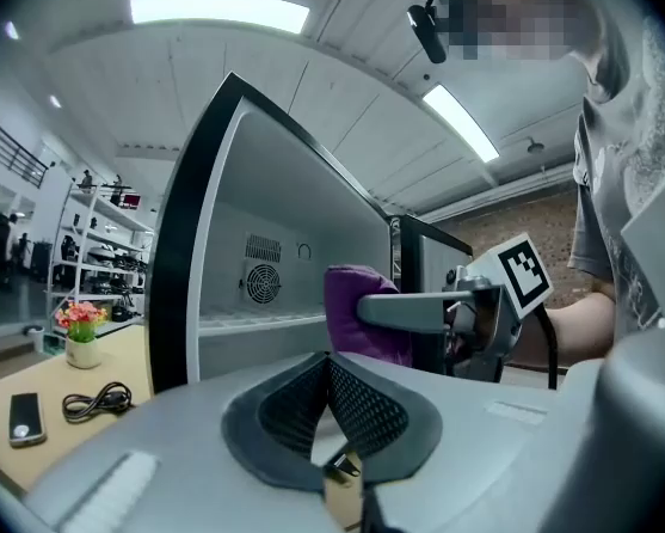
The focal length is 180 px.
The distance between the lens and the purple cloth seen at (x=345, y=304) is 16.5 cm.
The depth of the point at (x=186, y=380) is 8.1 cm.
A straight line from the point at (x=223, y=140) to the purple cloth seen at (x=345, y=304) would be 16.9 cm long.
